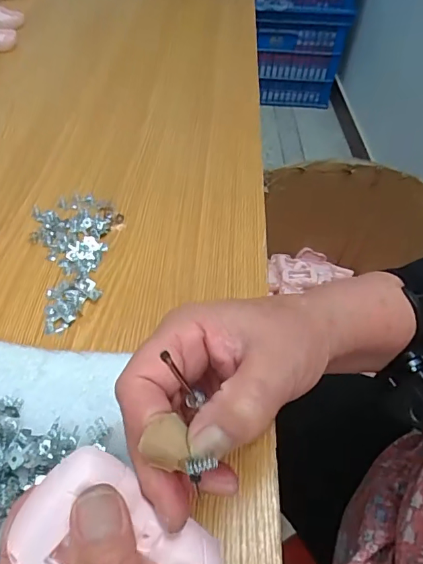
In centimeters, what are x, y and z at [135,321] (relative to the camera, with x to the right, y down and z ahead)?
(-6.2, 3.2, 36.5)

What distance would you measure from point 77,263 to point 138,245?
59 mm

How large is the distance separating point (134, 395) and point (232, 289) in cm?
21.9

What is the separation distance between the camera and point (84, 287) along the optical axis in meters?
0.372

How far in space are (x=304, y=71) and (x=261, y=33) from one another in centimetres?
29.8

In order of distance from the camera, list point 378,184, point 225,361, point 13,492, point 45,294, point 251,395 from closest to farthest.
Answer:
point 251,395
point 225,361
point 13,492
point 45,294
point 378,184

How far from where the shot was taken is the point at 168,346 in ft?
0.666

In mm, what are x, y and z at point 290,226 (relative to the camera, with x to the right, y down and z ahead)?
(215, -154, 1247)

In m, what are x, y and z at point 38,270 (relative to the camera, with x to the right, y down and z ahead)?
(-0.156, -0.010, 0.396)

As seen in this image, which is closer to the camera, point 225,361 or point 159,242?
point 225,361

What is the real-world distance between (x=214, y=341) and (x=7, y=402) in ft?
0.546

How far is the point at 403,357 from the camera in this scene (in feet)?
0.975

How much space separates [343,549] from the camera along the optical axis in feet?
1.149

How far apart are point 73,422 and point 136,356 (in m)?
0.124

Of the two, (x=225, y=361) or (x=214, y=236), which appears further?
(x=214, y=236)

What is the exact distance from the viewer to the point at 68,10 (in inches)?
47.18

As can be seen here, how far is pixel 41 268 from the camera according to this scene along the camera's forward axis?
15.67 inches

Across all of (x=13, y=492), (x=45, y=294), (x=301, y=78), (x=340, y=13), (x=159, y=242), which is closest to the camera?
(x=13, y=492)

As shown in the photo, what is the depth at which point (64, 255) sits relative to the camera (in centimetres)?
40.5

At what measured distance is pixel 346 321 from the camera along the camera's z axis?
25.6 cm

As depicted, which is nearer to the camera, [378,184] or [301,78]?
[378,184]

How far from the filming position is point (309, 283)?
1.151 meters
